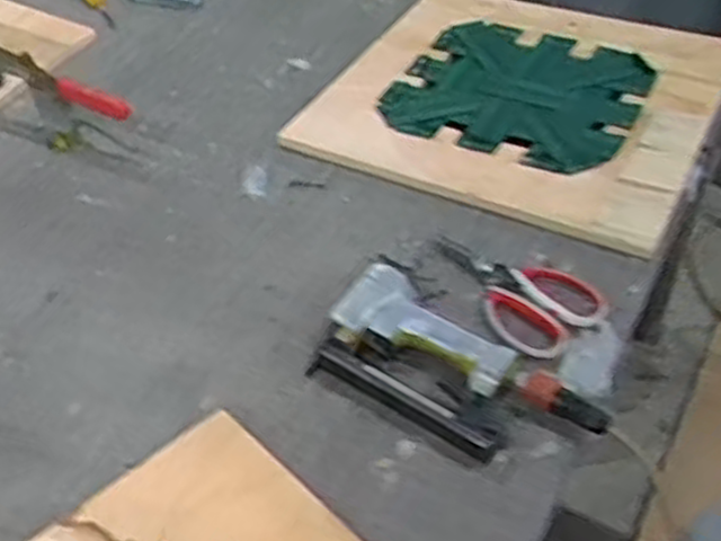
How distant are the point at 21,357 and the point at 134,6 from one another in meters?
0.693

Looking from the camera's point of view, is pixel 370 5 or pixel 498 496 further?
pixel 370 5

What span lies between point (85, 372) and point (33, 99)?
47.1 cm

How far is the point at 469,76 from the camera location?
110.2cm

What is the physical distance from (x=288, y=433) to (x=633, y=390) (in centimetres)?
77.9

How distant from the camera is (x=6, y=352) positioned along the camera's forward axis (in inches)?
32.83

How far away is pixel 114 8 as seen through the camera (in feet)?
4.290

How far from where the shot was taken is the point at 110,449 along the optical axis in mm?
752

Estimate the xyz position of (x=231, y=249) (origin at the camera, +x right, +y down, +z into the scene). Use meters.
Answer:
(-0.137, -0.022, 0.911)

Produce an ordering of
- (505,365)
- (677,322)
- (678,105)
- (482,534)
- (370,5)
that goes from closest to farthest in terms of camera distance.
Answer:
(482,534), (505,365), (678,105), (370,5), (677,322)

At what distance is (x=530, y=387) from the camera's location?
75.8cm

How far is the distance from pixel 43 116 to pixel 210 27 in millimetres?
296

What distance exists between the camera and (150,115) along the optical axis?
1109 millimetres

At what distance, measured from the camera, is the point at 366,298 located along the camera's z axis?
0.813 meters

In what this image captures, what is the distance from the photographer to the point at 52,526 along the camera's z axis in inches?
26.69

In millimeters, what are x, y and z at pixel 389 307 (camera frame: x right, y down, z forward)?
(26, 34, 811)

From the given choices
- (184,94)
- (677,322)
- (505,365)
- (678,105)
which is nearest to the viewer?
(505,365)

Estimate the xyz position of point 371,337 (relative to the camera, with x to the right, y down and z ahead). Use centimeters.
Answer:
(0.9, 6.2, 80.1)

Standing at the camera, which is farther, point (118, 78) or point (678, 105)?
point (118, 78)

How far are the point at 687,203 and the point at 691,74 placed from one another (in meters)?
0.193

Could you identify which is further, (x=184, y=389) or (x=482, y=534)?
(x=184, y=389)

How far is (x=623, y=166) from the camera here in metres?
0.950

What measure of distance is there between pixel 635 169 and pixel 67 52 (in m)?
0.796
